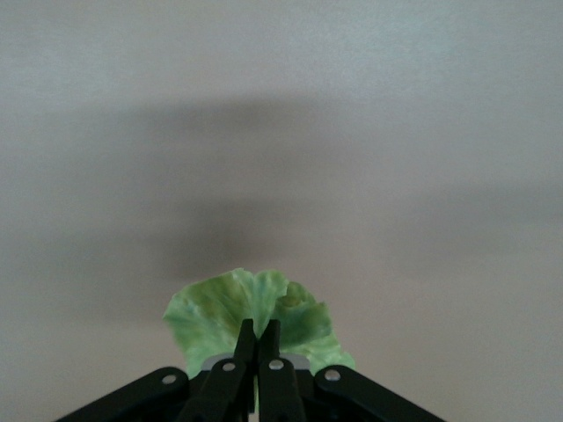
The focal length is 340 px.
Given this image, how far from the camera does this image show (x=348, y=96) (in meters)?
0.317

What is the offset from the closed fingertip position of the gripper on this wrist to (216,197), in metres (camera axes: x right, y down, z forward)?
(-0.062, -0.076, 0.205)

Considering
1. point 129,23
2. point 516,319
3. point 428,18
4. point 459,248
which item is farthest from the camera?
point 516,319

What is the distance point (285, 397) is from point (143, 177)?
32.7 centimetres

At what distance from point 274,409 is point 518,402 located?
500mm

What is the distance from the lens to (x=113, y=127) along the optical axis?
35.1cm

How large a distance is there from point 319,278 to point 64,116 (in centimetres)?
32.5

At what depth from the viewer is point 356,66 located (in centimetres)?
30.7

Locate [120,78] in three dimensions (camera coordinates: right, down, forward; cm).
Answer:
(-16.0, -13.1, 33.2)

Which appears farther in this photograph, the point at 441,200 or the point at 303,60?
the point at 441,200

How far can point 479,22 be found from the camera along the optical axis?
28.5 cm

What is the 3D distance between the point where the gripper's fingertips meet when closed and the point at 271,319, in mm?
15

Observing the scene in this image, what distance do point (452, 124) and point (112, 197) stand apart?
0.363 meters

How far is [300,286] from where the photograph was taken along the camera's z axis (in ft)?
0.546

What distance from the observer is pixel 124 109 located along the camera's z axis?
343 millimetres

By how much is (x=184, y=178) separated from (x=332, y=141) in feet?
0.525

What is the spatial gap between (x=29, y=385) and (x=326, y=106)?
593 mm

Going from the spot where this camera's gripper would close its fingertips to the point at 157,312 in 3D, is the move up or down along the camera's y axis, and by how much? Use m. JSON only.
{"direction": "down", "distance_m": 0.069}

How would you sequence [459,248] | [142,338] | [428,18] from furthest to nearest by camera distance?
[142,338]
[459,248]
[428,18]

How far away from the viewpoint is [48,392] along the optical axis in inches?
20.34

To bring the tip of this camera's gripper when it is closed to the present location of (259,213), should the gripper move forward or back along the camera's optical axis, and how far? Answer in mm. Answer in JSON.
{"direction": "forward", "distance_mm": 206}

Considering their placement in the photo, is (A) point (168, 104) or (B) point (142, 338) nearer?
(A) point (168, 104)

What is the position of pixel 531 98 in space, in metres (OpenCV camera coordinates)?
(0.222, -0.102, 0.302)

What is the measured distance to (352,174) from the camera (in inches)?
13.55

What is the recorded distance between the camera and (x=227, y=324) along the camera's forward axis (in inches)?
6.29

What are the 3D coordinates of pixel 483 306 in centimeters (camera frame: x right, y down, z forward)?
(22.8, 10.8, 38.6)

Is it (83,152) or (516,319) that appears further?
(516,319)
